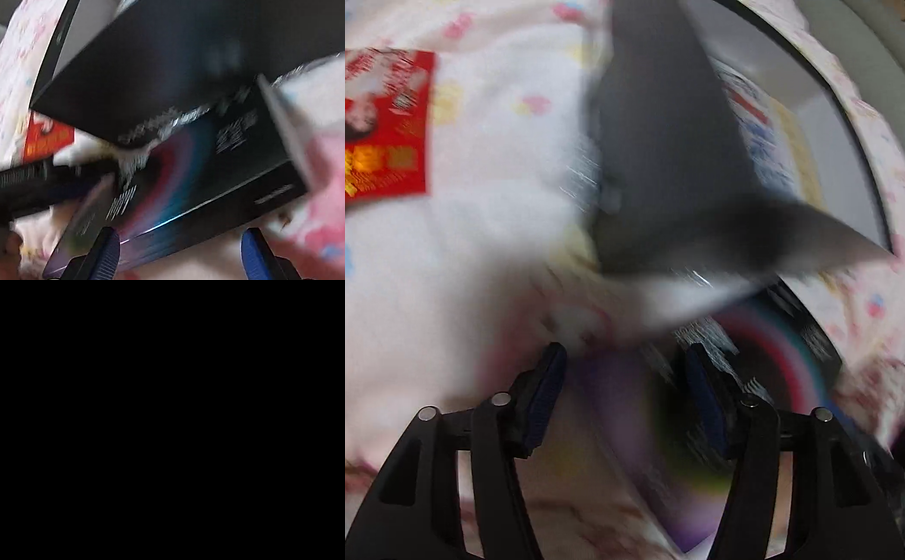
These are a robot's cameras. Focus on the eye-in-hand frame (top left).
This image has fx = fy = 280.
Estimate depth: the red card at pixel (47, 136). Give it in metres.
Approximately 0.360 metres.

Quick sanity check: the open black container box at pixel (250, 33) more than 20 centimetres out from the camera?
No.

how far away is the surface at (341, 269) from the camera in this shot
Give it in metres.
It's roughly 0.087 metres from the lens.

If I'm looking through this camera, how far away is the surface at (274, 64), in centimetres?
The depth is 16.9 centimetres.

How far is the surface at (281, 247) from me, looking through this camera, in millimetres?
It's about 104 millimetres away.

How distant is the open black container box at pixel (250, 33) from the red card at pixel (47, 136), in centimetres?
approx 31.1 centimetres

